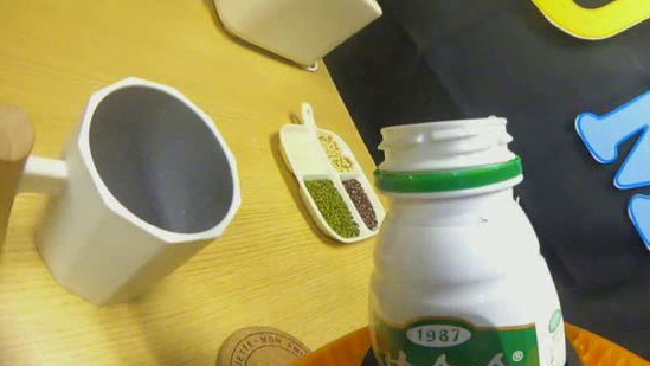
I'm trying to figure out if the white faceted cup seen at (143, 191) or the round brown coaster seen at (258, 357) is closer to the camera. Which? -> The white faceted cup is closest.
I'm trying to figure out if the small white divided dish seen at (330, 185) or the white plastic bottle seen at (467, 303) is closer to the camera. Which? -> The white plastic bottle is closest.
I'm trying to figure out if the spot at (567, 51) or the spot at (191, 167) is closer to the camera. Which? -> The spot at (191, 167) is closest.
